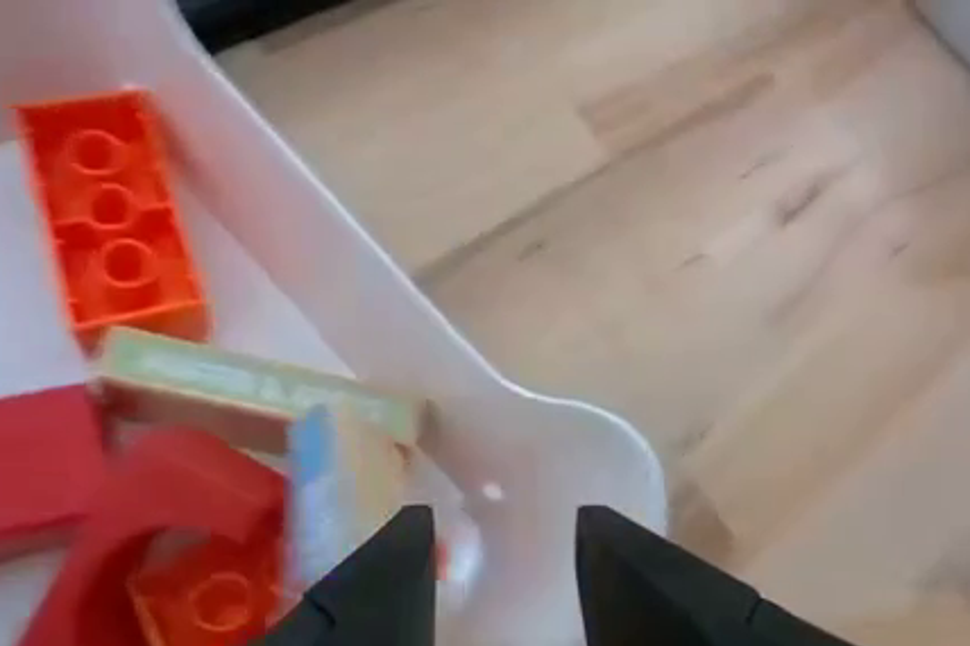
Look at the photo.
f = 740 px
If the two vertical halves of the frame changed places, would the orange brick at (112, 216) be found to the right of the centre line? yes
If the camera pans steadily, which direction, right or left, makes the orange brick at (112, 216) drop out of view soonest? right
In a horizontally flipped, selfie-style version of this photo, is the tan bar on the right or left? right
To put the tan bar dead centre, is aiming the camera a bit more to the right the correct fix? no
